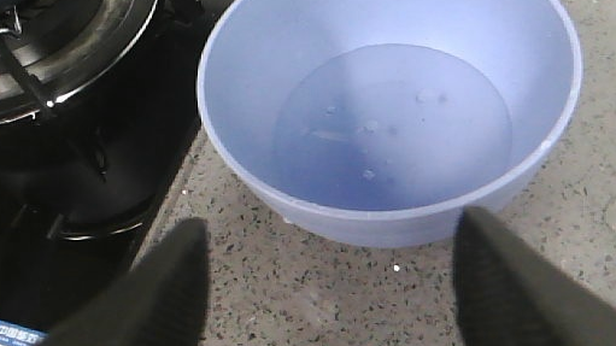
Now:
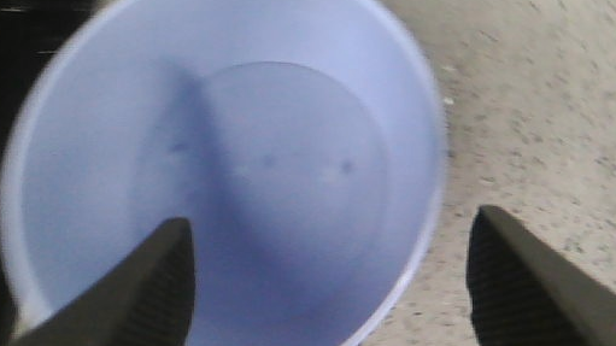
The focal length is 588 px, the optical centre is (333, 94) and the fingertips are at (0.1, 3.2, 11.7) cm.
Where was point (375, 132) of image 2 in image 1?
[501, 105]
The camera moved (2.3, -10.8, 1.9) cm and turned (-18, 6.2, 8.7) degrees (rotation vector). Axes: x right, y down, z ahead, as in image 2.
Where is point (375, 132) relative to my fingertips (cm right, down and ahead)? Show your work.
Same point in image 1: (501, 105)
Lens distortion: small
Without the rotation = (501, 105) rotated by (18, -6.2, -8.7) degrees = (426, -104)
Parallax in y = -104 - 132 = -236 px
Pixels from centre = -104 - 94 = -198 px
Depth = (focal length * move down - pixels from centre * move ahead) / parallax = (588 * (-10.8) - (-198) * 1.9) / (-236) = (-6350.4 - (-376.2)) / (-236) = -5974.2 / (-236) = 25.3 cm
Right of the camera = (x - centre x) * depth / focal length = (375 - 333) * 25.3 / 588 = 1.8 cm
Down from the camera = (y - centre y) * depth / focal length = (132 - 94) * 25.3 / 588 = 1.6 cm
Offset = (right, down, depth) - fingertips = (1.8, 1.6, 25.3) - (0.1, 3.2, 11.7) = (1.7, -1.6, 13.6) cm
Between the fingers? no
